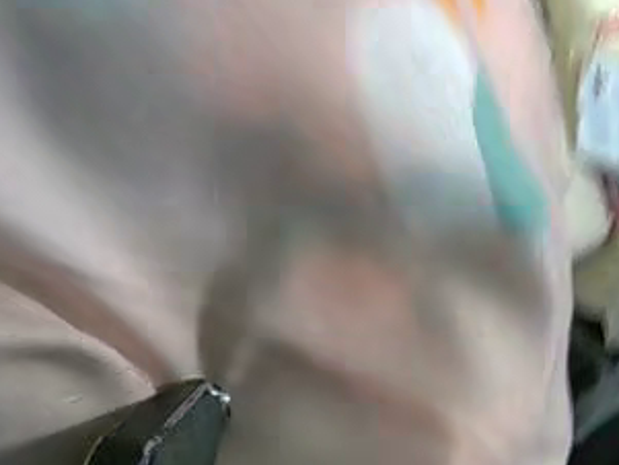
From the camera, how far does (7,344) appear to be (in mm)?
94

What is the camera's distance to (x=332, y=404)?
0.120 metres

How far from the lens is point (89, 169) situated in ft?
0.320

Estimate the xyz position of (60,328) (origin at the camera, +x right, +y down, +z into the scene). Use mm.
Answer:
(-28, 11, 99)

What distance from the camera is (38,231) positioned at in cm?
9.4

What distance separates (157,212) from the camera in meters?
0.105

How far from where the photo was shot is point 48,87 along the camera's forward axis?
9.1 cm

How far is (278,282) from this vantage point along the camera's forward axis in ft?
0.389

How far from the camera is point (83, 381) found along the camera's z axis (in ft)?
0.326

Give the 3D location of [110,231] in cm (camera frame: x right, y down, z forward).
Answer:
(-2.3, 0.0, 10.2)

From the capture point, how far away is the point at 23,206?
91 mm

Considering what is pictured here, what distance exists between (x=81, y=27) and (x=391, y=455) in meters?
0.071

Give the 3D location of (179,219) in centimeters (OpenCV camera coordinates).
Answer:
(-1.6, -0.2, 10.8)
